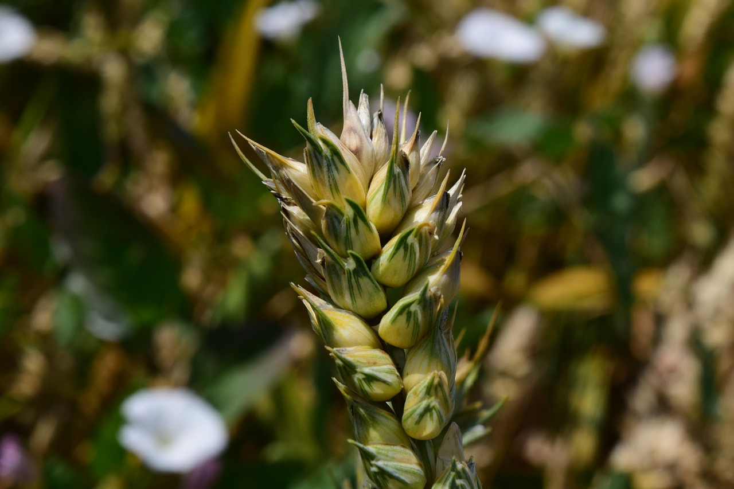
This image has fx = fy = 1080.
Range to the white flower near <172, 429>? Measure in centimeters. approx. 26.1cm
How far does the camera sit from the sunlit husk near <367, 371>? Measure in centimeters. approx. 11.8cm
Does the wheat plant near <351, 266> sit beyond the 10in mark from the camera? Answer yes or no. no
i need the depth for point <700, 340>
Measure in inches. approx. 10.4in
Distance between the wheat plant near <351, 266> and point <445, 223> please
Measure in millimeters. approx. 14mm
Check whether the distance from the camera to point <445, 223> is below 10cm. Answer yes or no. no
